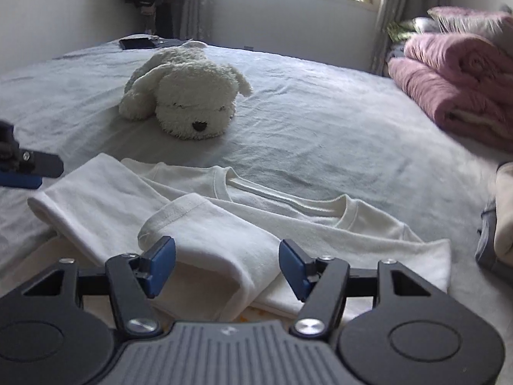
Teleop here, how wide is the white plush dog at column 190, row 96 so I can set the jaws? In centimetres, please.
About 16.4cm across.
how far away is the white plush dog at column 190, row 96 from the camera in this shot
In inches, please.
The camera is 15.7in from the white plush dog at column 190, row 96.
